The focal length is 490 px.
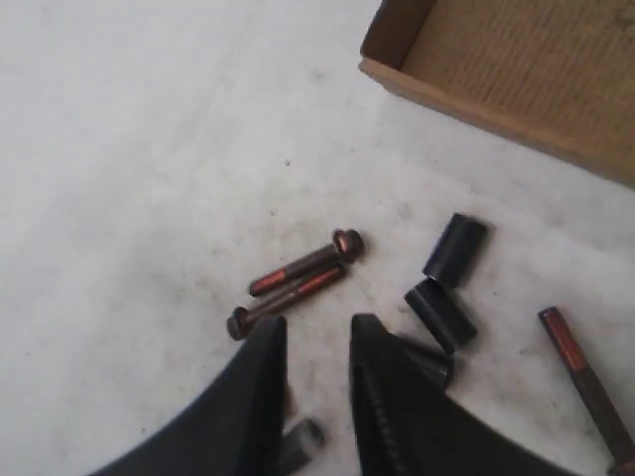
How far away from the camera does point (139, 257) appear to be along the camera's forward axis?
33.0cm

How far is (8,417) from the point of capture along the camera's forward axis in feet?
1.210

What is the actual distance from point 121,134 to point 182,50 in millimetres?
75

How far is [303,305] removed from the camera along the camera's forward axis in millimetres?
273

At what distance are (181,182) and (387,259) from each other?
15.1 cm

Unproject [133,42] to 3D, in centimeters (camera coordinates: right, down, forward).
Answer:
(-13.7, -13.0, 36.4)

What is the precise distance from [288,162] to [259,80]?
59 mm

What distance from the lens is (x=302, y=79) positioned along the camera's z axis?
295 mm

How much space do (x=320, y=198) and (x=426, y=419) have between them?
209 mm

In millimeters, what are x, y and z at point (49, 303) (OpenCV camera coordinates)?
(-199, 65, 363)

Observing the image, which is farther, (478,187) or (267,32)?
(267,32)

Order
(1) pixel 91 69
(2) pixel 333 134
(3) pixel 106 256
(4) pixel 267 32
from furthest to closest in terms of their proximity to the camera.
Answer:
(1) pixel 91 69
(3) pixel 106 256
(4) pixel 267 32
(2) pixel 333 134

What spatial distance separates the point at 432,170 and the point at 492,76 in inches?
2.11

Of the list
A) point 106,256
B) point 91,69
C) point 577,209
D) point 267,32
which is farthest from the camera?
point 91,69

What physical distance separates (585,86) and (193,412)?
0.224 m

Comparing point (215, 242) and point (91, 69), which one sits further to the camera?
point (91, 69)

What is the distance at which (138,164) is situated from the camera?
342 mm

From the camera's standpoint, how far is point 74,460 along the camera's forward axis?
1.095 ft

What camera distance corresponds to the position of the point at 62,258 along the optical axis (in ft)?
1.193

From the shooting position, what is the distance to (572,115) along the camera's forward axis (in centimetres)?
22.4

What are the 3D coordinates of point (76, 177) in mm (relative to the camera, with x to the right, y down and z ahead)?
(-181, -30, 368)

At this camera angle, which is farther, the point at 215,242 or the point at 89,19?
the point at 89,19

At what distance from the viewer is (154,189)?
1.090ft
